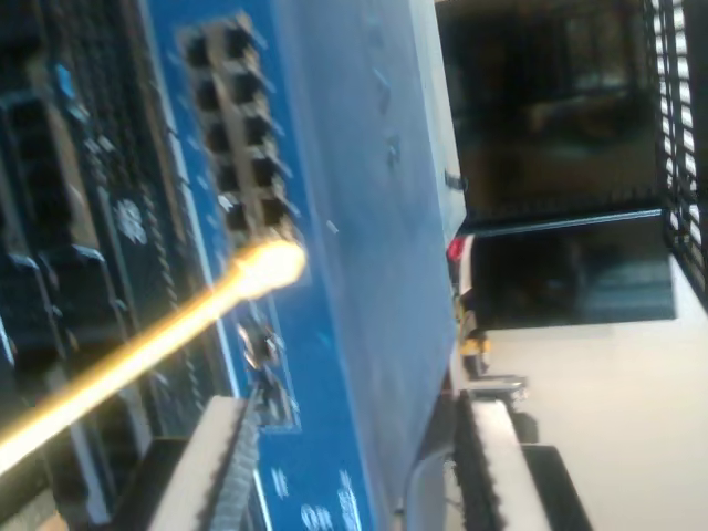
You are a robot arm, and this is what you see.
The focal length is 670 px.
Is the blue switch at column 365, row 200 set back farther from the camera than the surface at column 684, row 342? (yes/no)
no

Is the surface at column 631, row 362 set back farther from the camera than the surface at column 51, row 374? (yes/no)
yes

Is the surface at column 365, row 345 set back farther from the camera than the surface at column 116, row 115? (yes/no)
yes

